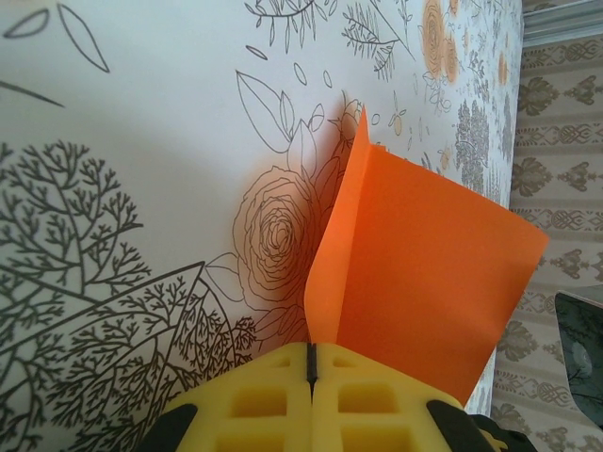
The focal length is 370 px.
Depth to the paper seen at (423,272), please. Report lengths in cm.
Around 11.3 cm.
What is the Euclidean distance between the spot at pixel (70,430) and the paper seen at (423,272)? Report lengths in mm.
Around 95 mm.
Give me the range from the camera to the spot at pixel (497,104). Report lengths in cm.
Around 43.4 cm.
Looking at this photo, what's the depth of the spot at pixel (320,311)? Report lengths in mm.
Around 110 mm.
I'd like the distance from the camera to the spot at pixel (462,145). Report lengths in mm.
Around 288 mm.
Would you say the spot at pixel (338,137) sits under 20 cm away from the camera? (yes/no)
Yes.
